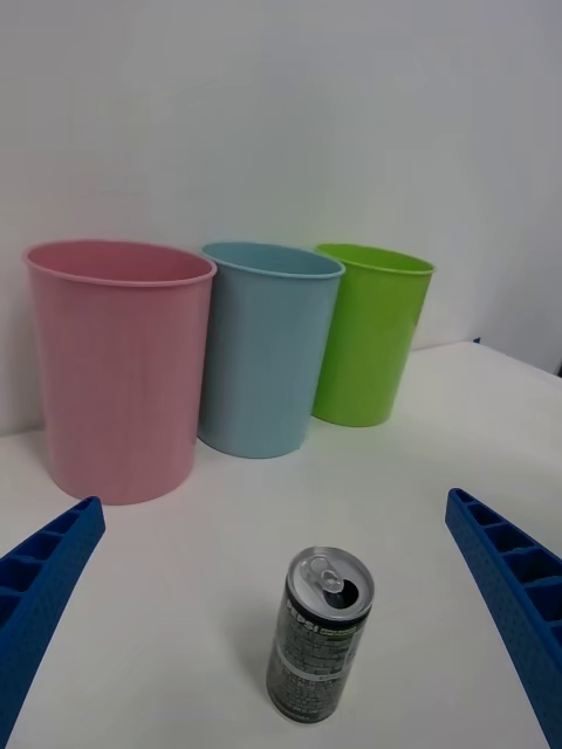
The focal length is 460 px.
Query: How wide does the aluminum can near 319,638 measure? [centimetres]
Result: roughly 4.9 cm
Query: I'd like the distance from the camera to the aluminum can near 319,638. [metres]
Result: Estimated at 0.257 m.
